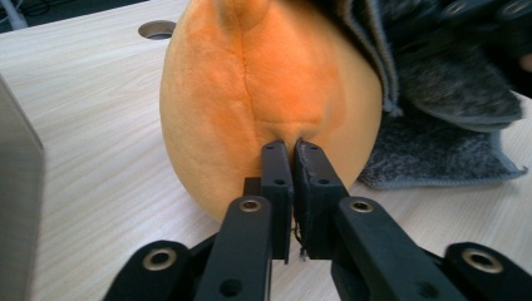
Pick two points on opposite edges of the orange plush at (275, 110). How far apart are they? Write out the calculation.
Real size ≈ 11.0 cm
Endpoints: (159, 110), (380, 110)
Apparent size = 380 - 159 = 221 px
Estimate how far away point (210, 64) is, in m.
0.10
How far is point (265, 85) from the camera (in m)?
0.10
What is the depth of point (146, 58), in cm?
29.1
